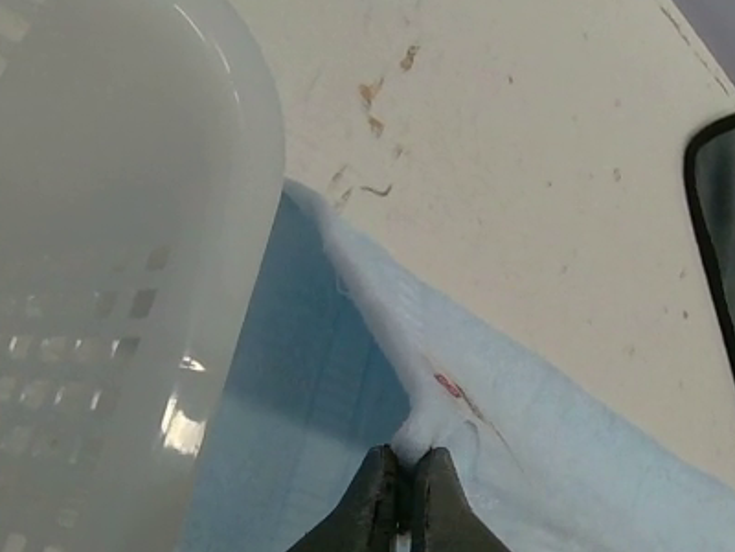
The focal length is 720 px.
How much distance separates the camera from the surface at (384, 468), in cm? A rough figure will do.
Its depth is about 12cm.
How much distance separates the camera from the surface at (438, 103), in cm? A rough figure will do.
Its depth is about 34cm.
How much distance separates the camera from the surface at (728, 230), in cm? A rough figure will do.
Its depth is about 48cm.
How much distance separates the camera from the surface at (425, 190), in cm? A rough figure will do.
Its depth is about 33cm.
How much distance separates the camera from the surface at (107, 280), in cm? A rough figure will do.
Its depth is about 16cm.
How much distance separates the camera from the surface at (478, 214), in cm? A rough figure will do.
Its depth is about 34cm.
